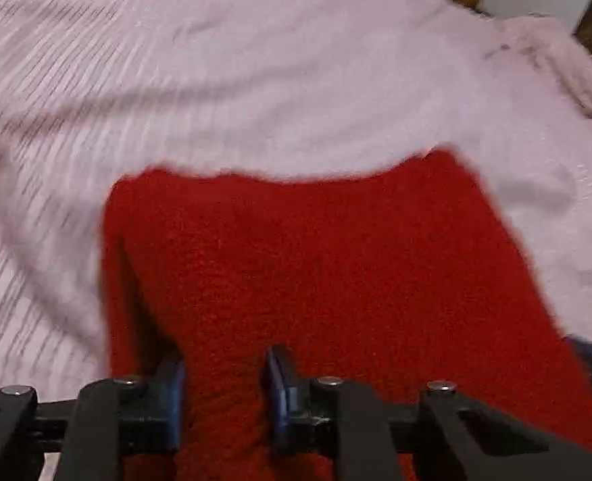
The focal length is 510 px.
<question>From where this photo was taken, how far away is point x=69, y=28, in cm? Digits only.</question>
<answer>39.9</answer>
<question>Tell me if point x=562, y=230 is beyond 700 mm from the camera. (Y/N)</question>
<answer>N</answer>
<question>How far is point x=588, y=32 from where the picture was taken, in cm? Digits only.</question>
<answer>159.8</answer>
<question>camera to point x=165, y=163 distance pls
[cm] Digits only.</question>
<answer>31.5</answer>
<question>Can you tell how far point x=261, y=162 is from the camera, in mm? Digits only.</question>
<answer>358</answer>
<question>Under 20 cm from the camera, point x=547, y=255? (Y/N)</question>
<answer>N</answer>
